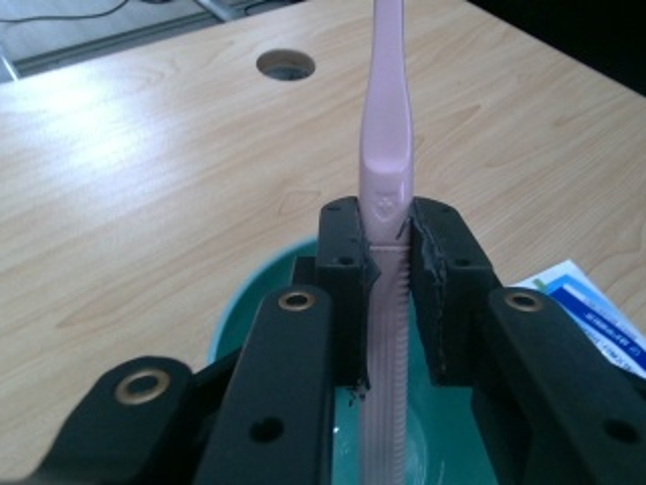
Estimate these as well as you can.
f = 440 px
farther from camera (pixel [608, 104] vs pixel [495, 425]): Pixel [608, 104]
pixel [174, 310] range from camera: 0.225 metres
pixel [138, 35] distance from viewpoint: 1.516 metres
pixel [608, 104] to pixel [380, 279] straight line: 0.384 metres
